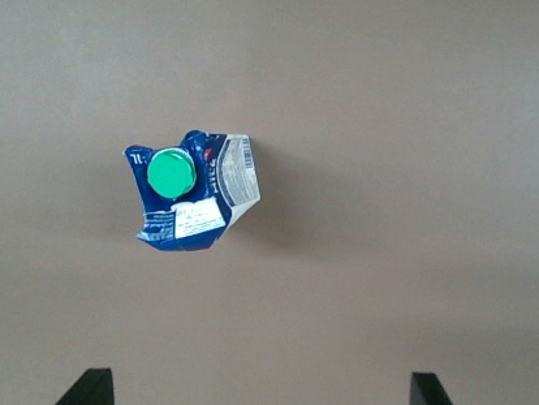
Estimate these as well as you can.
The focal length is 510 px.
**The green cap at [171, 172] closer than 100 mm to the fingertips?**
No

